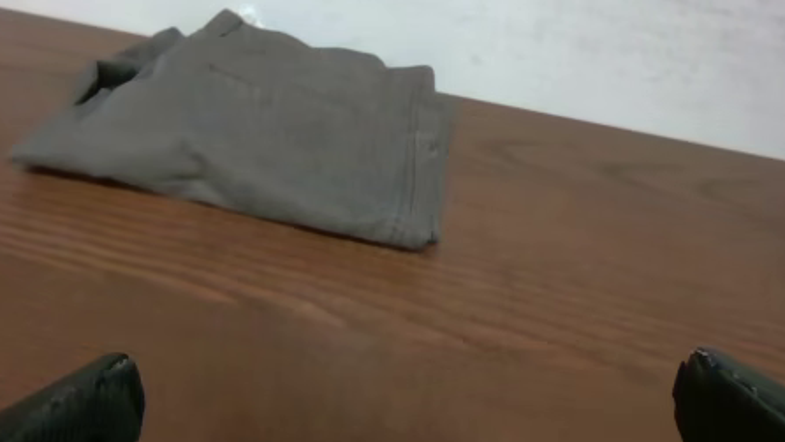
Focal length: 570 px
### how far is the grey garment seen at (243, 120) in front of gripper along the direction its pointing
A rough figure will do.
~331 millimeters.

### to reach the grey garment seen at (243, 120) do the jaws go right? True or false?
False.

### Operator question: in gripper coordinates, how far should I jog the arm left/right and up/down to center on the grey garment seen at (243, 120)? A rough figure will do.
125 millimeters left, 75 millimeters down.

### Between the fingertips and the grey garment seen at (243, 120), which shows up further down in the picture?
The fingertips.

